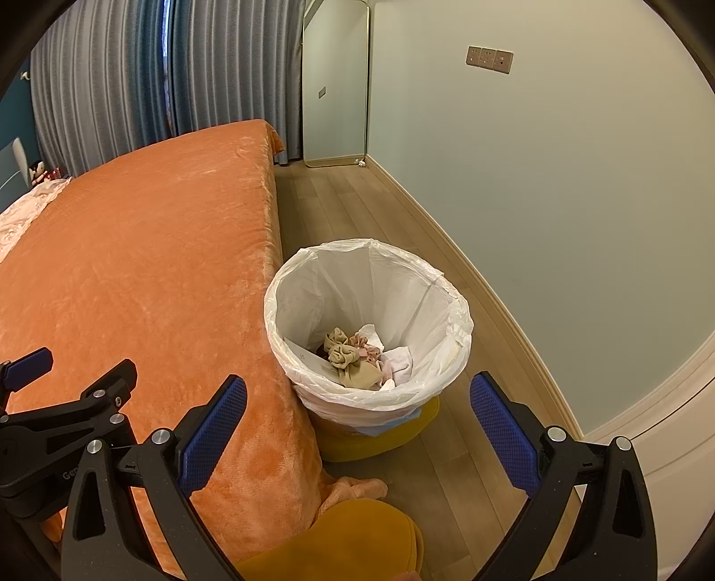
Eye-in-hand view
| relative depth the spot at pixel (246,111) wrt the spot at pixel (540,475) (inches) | 58.3 |
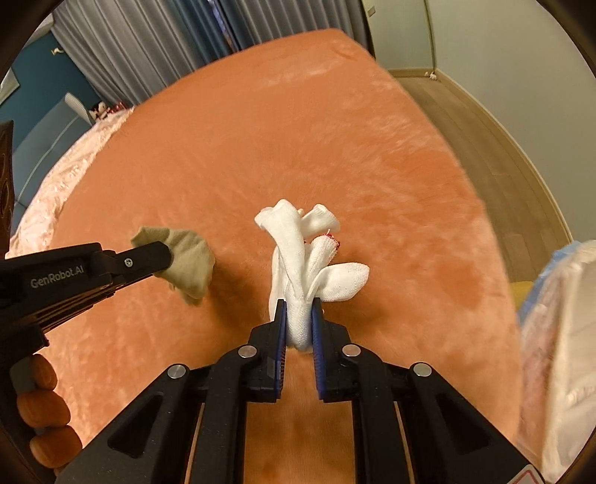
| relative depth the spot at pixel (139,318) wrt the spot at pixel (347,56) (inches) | -8.3 |
